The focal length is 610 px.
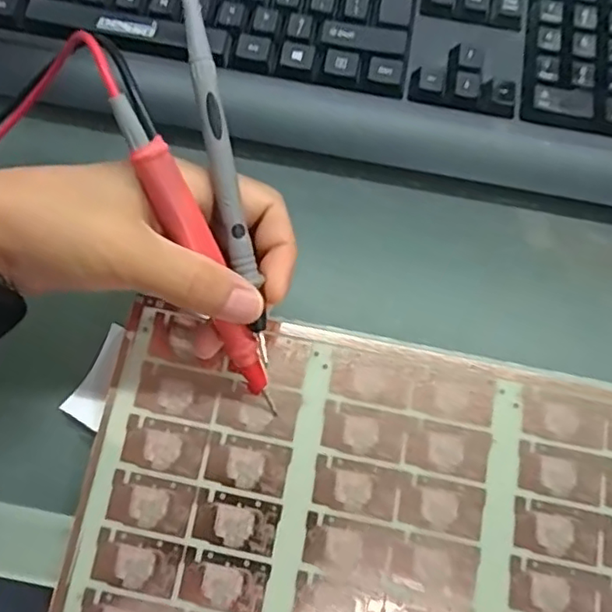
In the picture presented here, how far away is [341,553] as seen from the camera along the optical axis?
0.849ft

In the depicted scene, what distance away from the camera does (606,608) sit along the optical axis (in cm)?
26.4

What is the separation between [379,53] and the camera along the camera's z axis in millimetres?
340

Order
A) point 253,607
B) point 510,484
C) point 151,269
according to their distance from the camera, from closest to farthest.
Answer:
point 151,269
point 253,607
point 510,484

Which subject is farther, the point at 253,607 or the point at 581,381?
the point at 581,381

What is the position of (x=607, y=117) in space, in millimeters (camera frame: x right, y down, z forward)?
(156, -99, 345)

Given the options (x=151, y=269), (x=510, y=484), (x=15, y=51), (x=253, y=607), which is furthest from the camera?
(x=15, y=51)

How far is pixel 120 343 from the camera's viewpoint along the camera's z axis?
0.892ft

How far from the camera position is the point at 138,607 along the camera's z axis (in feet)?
0.791

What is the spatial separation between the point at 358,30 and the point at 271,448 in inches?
9.07

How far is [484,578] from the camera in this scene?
0.855ft

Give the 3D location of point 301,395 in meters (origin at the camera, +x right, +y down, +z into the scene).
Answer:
(-0.003, 0.040, 0.277)

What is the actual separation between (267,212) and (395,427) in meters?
0.110

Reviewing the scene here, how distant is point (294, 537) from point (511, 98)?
25.2 cm

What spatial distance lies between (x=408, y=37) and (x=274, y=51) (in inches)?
2.93

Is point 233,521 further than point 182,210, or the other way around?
point 233,521

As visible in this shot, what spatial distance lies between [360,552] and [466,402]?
0.080 metres

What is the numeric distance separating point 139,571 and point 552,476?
0.179 meters

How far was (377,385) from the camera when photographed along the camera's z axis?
0.281 meters

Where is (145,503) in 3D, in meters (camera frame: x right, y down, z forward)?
(-0.069, 0.084, 0.252)

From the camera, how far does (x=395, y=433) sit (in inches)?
10.85

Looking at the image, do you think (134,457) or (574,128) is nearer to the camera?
(134,457)

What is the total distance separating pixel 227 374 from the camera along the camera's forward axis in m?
0.272
